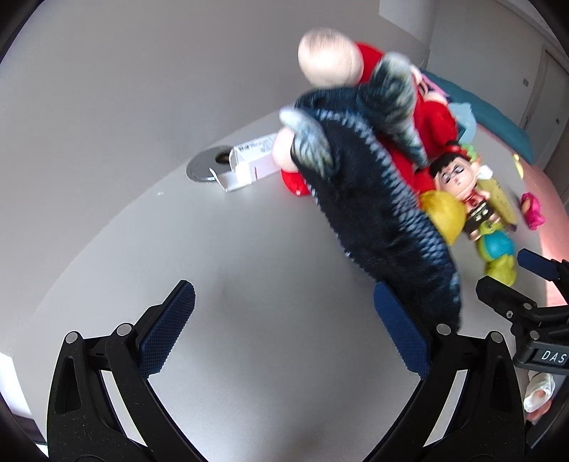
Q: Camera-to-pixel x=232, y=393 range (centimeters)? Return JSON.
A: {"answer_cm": 10.8}
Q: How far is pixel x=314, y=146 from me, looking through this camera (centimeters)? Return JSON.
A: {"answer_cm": 10.5}
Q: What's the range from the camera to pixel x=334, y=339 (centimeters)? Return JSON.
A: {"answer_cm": 13.1}
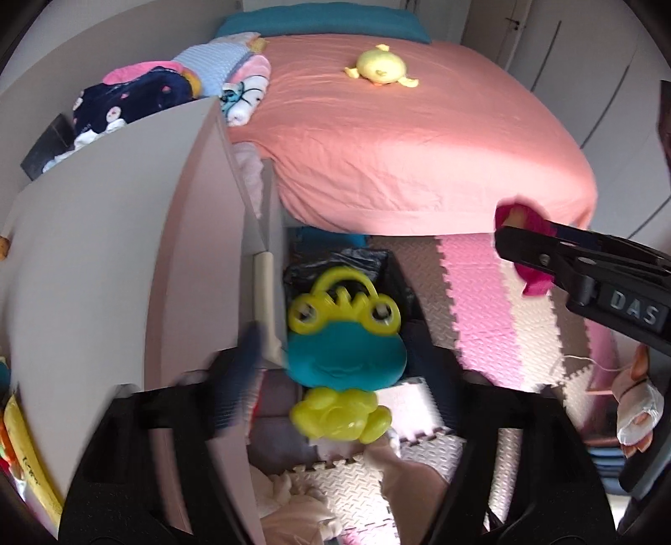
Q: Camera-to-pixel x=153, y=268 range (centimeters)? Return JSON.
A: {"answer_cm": 12.0}
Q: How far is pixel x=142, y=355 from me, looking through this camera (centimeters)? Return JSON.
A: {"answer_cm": 9.9}
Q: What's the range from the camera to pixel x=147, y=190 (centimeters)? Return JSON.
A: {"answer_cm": 14.6}
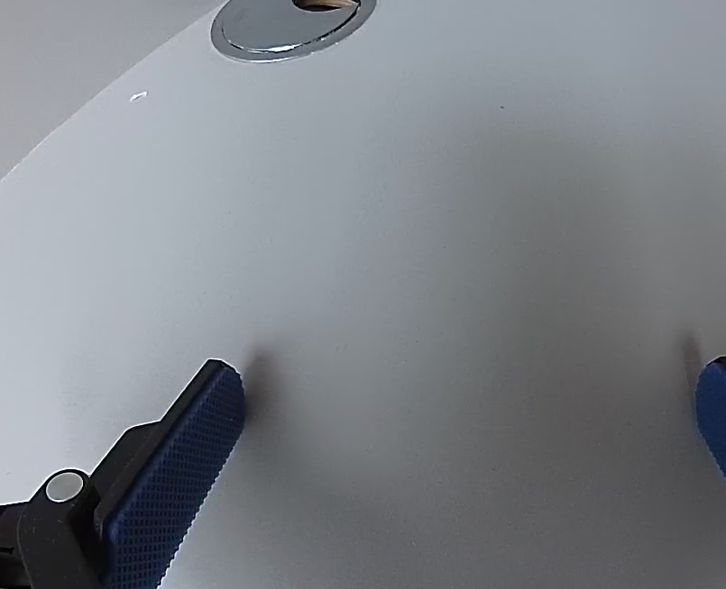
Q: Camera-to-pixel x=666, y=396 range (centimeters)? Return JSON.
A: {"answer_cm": 10.9}
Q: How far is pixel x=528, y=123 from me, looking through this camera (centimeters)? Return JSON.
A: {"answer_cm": 15.2}
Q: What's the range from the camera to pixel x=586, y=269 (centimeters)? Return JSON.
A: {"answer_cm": 12.7}
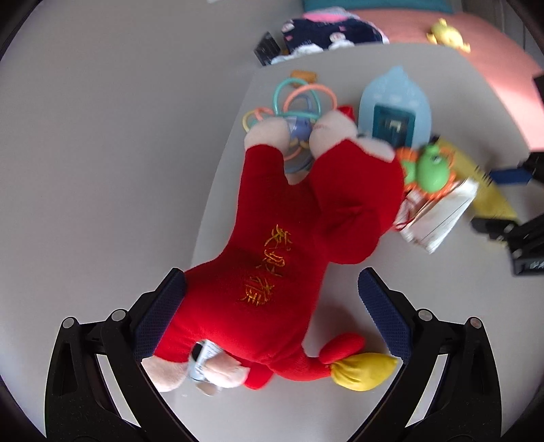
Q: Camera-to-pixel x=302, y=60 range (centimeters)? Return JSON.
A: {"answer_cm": 35.5}
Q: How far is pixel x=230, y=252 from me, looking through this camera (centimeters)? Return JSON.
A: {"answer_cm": 12.2}
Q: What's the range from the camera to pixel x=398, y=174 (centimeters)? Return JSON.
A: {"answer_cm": 11.5}
